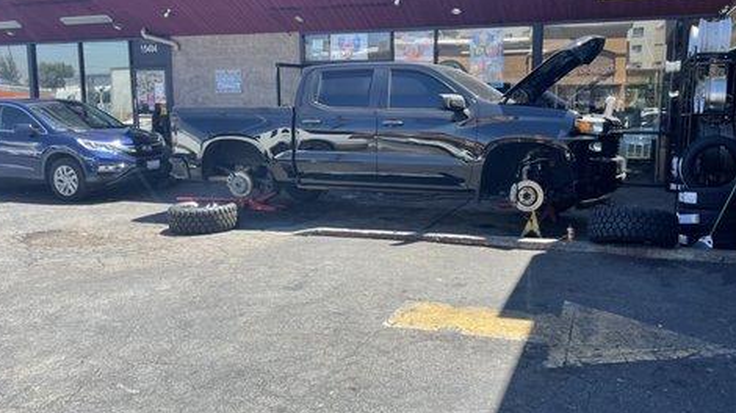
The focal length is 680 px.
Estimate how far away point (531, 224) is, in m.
7.820
